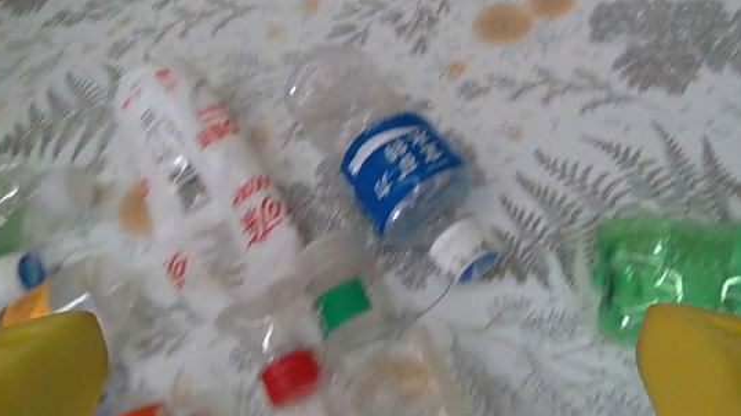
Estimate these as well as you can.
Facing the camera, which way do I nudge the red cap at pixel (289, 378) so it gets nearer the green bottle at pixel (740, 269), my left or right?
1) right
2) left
2
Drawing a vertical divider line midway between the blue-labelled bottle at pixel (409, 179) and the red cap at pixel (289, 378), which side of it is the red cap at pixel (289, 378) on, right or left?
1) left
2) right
1
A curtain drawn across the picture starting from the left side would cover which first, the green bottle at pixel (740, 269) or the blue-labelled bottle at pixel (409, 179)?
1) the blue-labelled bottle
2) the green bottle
1
